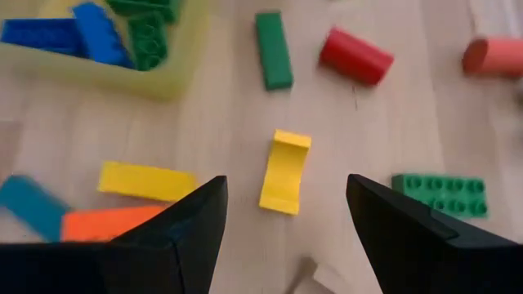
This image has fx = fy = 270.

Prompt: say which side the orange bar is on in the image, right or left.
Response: Right.

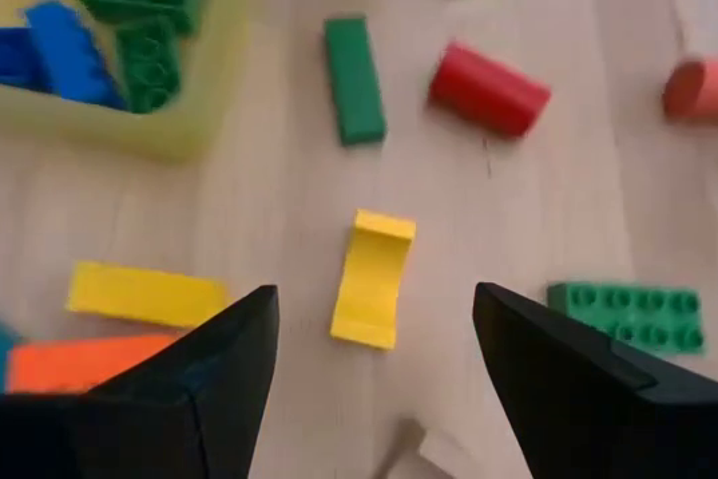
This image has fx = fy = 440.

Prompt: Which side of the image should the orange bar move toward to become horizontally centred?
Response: Left.

